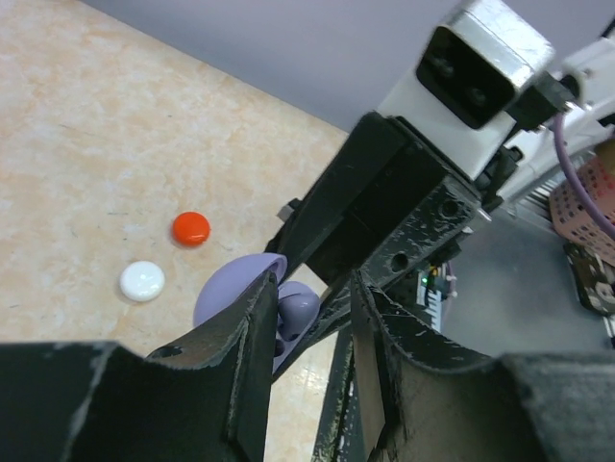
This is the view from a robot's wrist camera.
Q: the camera and the spot at pixel (x=511, y=259) less than 0.36m apart?
A: No
Q: What depth does the camera see the spot at pixel (x=66, y=350) at? No need to be exact. Answer in a sentence.
A: The camera is 0.03m from the spot at pixel (x=66, y=350).
Q: Guess how far the spot at pixel (x=352, y=368) is from the lens. No need to be exact. Answer in a sentence.
A: It's 0.50m away.
